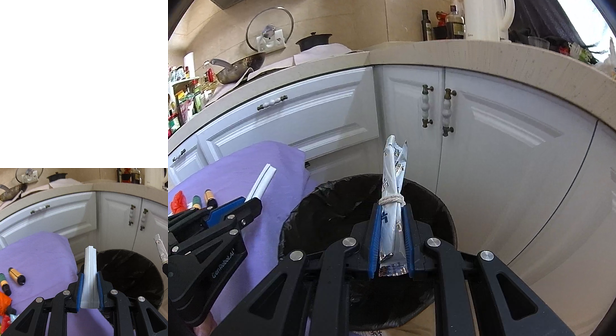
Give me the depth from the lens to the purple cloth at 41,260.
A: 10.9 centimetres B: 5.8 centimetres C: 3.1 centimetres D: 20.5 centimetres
D
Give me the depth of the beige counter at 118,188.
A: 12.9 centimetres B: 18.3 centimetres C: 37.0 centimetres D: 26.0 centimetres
C
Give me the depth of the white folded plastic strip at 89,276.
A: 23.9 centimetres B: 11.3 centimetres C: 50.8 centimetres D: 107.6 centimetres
B
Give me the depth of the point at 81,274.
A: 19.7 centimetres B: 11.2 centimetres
B
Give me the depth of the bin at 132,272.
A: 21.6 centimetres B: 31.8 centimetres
B
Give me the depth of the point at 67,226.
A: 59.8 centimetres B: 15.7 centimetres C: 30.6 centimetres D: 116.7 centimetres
A
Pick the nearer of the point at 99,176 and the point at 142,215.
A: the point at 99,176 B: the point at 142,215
B
